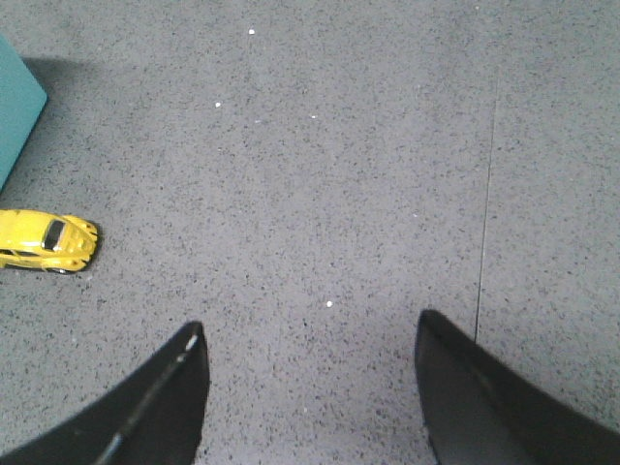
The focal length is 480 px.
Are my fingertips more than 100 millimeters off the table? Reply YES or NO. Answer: YES
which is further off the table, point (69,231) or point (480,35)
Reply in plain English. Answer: It's point (69,231).
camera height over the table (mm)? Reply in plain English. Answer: It's 346 millimeters up.
